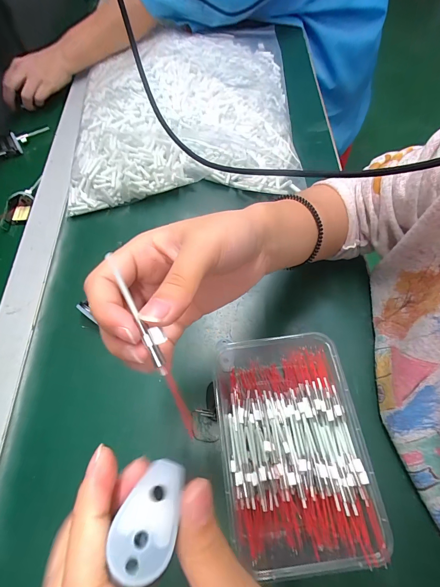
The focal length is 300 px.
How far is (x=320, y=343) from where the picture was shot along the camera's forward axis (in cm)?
27.1

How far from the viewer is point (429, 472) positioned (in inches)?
9.91

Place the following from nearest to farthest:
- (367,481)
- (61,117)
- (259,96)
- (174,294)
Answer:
(174,294)
(367,481)
(259,96)
(61,117)

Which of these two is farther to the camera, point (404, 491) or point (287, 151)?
point (287, 151)

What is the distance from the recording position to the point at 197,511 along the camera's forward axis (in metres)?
0.110

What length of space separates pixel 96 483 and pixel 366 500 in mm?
207

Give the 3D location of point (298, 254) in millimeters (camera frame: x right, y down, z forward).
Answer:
(63, -31, 240)

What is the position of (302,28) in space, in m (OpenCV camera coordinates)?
(0.173, -0.557, 0.629)

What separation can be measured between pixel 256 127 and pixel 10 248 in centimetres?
38.4

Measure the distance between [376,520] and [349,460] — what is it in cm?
3.8

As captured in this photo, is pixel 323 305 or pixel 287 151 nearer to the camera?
pixel 323 305

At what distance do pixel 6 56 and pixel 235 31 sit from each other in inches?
36.40

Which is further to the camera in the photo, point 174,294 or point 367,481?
point 367,481

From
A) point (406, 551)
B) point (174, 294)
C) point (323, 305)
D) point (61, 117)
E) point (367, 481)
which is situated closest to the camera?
point (174, 294)

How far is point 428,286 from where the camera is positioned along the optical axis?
0.254 metres

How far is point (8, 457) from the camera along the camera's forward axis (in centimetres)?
28.8

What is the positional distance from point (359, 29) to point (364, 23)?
0.044 feet

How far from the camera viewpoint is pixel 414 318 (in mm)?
258

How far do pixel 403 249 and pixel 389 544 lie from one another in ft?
0.732

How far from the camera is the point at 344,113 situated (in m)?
0.813

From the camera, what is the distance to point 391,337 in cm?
28.7

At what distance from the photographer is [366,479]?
0.223 meters

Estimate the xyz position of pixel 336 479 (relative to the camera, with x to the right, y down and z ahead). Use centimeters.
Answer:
(8.8, 14.1, 22.7)
